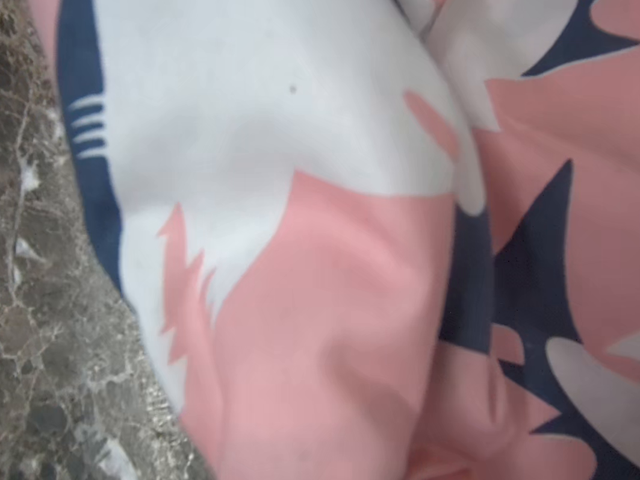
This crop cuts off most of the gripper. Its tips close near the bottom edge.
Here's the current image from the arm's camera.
Prompt: what correction lines the end effector up with the fabric seen at x=539, y=158? horizontal and vertical
Answer in a sentence.
Response: In its own frame, the gripper should go toward the fabric seen at x=539, y=158 by 7.0 cm to the right and 4.9 cm up.

Prompt: Along the tool's pointing axis, how far past the tip is the fabric seen at x=539, y=158? Answer in a sentence.
Response: Along where the gripper points, the separation between its tips and the fabric seen at x=539, y=158 is 5.9 cm.

